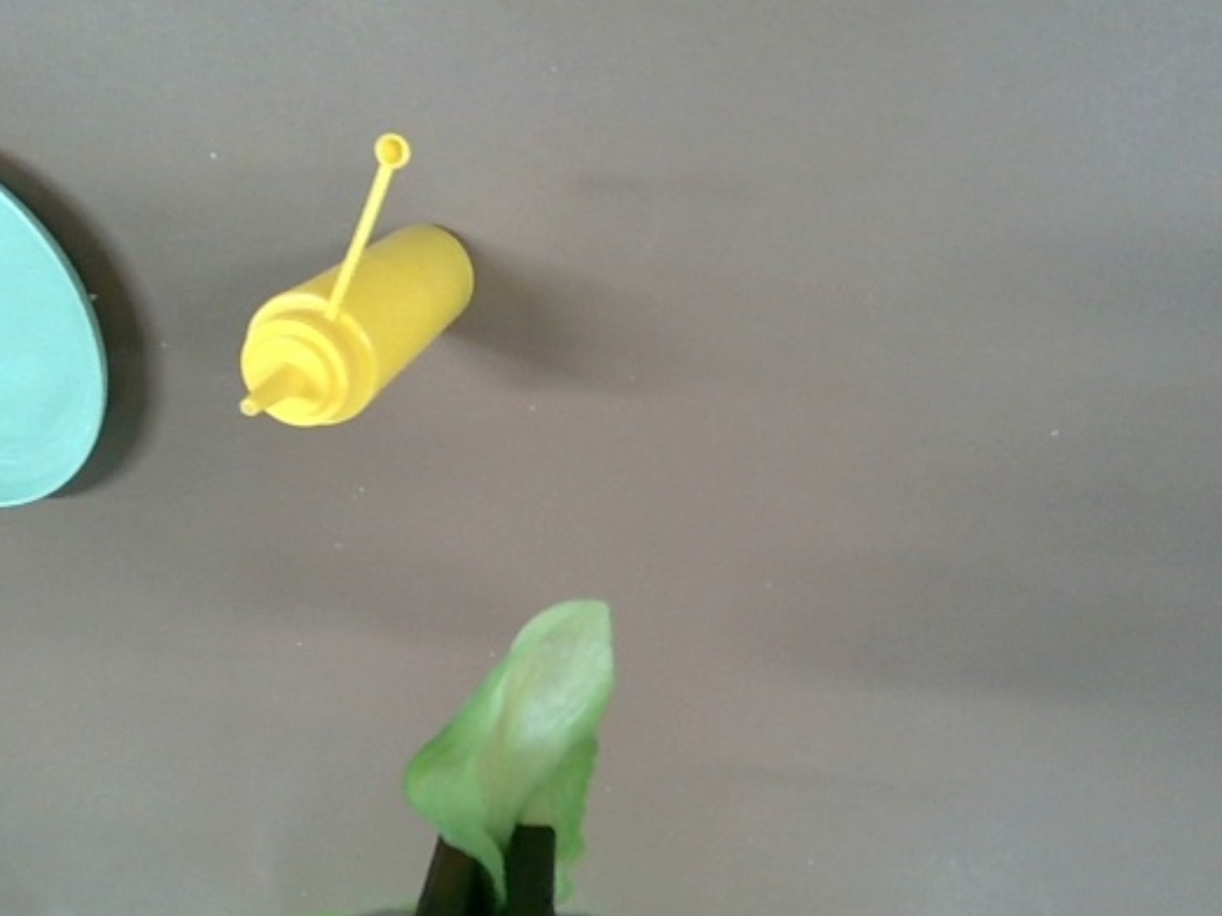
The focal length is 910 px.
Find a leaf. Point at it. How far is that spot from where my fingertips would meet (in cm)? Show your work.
Where the fingertips would meet: at (502, 880), depth ≈ 16.4 cm
Leaf: at (512, 762), depth ≈ 14.1 cm
Ahead = object depth - fingertip depth = 14.1 - 16.4 = -2.3 cm
Right of the fingertips ≈ 0.3 cm
Down from the fingertips ≈ -2.7 cm
Total distance = √(ahead² + right² + down²) = √((-2.3)² + 0.3² + (-2.7)²) = 3.6 cm
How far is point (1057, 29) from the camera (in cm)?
34.1
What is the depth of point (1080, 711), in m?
0.487
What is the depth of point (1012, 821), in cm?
53.2
